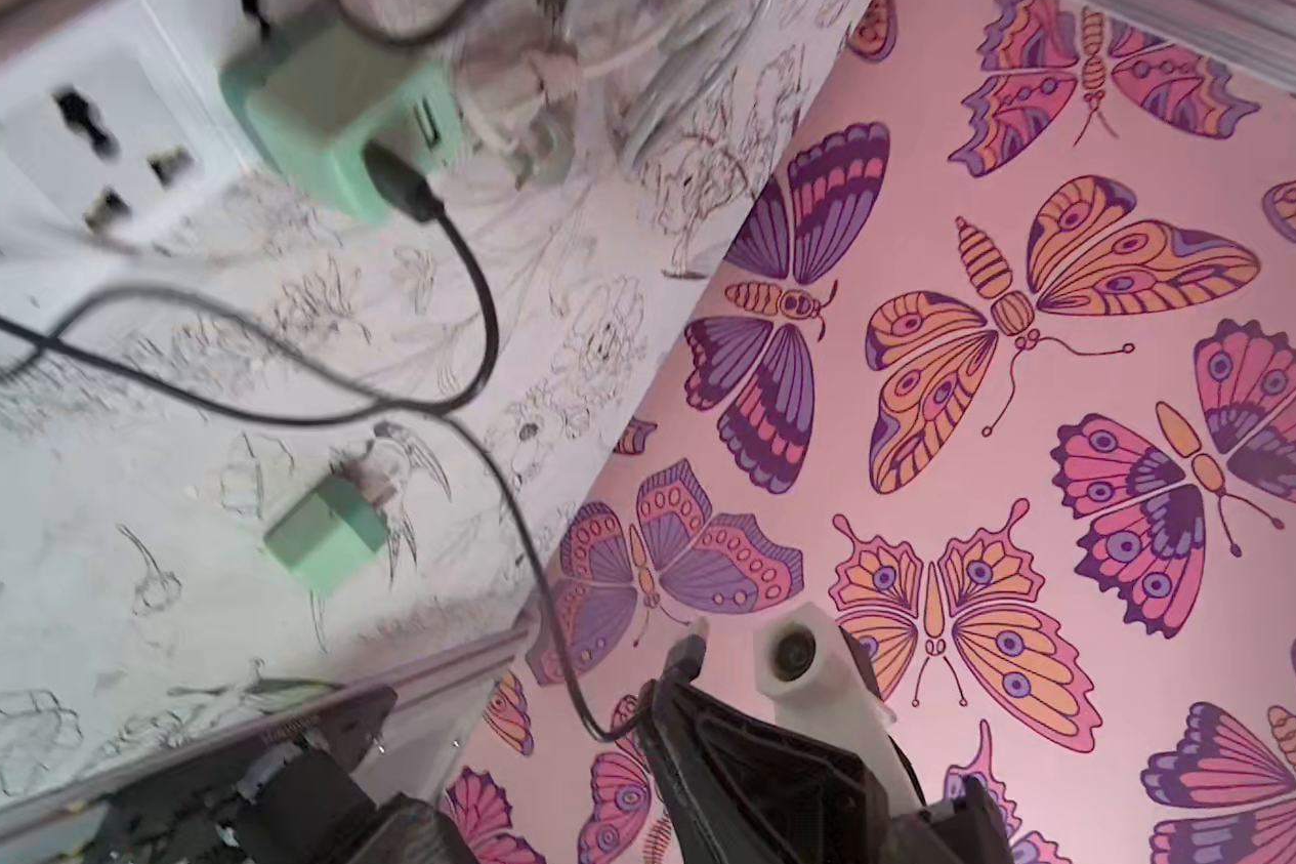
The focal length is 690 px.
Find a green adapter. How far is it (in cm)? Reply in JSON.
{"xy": [323, 95], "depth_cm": 17.1}
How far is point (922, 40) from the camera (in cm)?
62.4
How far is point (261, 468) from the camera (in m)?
0.304
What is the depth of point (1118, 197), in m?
0.570
